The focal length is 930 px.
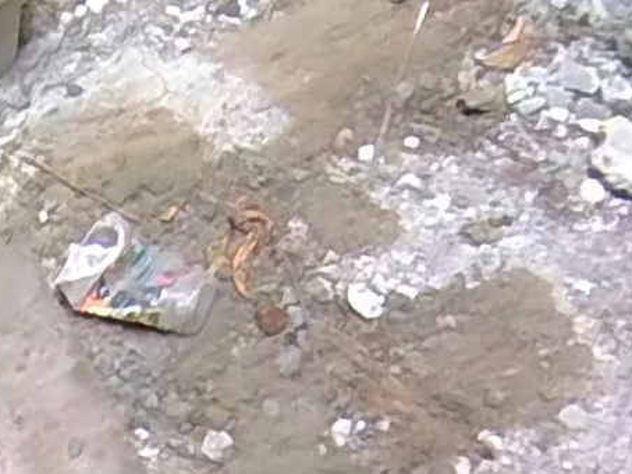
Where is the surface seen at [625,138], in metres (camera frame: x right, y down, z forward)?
(0.302, -0.100, 0.986)

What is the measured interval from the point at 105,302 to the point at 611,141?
0.532m

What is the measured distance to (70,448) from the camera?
748 millimetres

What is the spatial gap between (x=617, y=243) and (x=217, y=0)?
53.8cm

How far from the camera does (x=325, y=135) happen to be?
1035mm

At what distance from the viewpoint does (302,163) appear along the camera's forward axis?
101.0cm

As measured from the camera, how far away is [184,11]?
1.144 metres

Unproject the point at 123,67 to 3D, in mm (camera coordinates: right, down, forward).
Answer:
(-229, -203, 1077)

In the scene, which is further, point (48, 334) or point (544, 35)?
point (544, 35)

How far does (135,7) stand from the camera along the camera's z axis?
115.1 centimetres

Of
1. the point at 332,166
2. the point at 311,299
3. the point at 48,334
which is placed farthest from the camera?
the point at 332,166

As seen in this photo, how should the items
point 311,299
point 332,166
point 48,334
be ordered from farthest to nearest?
point 332,166
point 311,299
point 48,334

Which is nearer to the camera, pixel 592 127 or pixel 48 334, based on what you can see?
pixel 48 334

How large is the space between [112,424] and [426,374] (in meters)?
0.290

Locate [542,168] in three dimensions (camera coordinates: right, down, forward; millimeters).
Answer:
(227, -72, 1005)

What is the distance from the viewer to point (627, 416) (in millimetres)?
855

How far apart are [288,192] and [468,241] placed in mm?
184

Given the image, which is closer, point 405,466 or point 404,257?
point 405,466

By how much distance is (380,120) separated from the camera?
1.062 m

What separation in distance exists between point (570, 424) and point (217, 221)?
376mm

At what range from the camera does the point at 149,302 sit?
85.6 centimetres

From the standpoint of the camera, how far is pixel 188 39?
1.110 m

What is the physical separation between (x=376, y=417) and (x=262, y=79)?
430 mm
